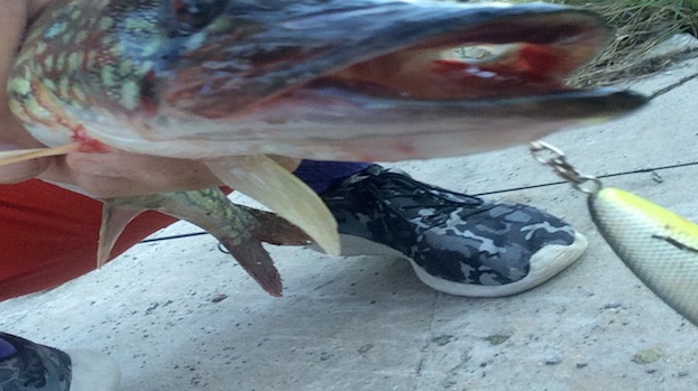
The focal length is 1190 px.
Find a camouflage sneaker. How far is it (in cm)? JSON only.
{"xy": [451, 234], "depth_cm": 100.1}
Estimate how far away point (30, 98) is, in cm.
70.2
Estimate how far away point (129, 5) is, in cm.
65.5
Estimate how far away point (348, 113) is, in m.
0.559
